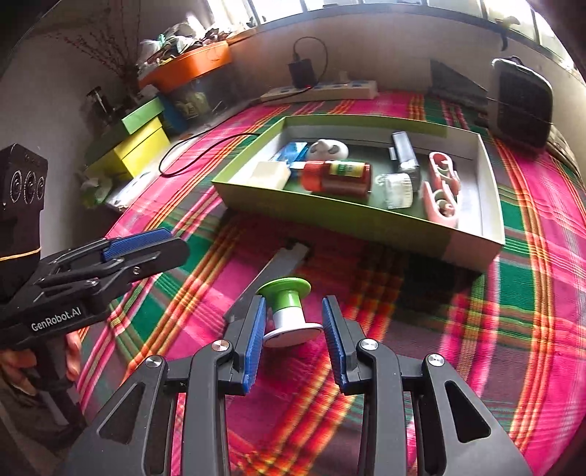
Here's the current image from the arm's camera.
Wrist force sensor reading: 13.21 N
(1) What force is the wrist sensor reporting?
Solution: The wrist sensor is reporting 13.21 N.
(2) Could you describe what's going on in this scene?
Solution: A black gripper reaches over a table covered with a bright plaid cloth, with a small green and white object between its jaws. Behind it sits a green-sided box holding assorted items, and another black robotic gripper is visible on the left. More containers and clutter fill the background.
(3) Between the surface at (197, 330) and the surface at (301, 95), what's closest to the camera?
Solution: the surface at (197, 330)
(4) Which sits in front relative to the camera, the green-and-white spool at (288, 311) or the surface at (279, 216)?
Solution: the green-and-white spool at (288, 311)
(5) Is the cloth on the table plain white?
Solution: No, the cloth has a colourful plaid pattern.
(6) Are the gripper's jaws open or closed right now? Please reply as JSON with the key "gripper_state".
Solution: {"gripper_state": "open"}
